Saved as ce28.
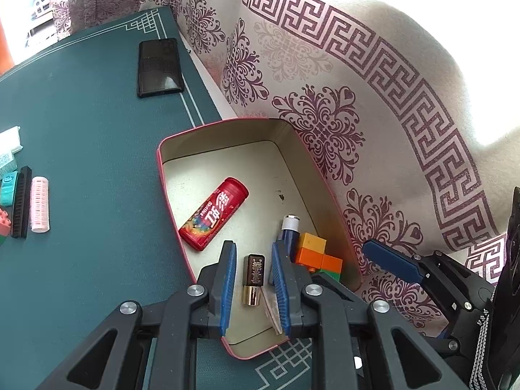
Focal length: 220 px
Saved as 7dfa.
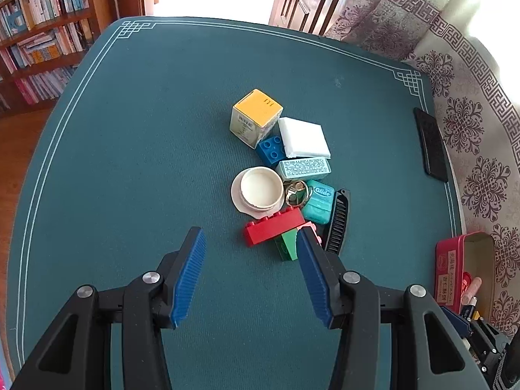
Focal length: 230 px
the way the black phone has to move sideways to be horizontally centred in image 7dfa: left.
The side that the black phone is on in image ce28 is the left.
